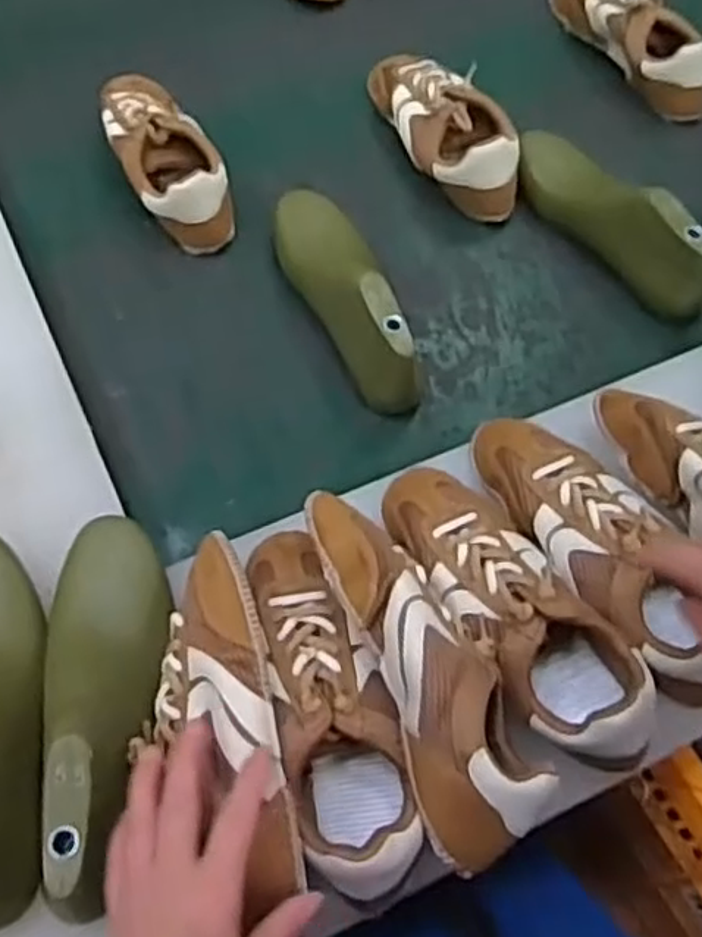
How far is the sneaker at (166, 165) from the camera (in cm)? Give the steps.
Edges: (113, 78), (225, 247)
Physical size parallel to the image plane ≈ 18.6 cm
Size in the image = √((225 − 113)² + (247 − 78)²) = 203 px
Focal length ≈ 910 px
Distance = focal length × physical size ÷ size in the image = 910 × 18.6 ÷ 203 = 83.4 cm
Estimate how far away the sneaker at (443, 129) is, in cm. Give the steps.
Edges: (375, 64), (515, 209)
Physical size parallel to the image plane ≈ 18.8 cm
Size in the image = √((515 − 375)² + (209 − 64)²) = 202 px
Distance = focal length × physical size ÷ size in the image = 910 × 18.8 ÷ 202 = 84.7 cm
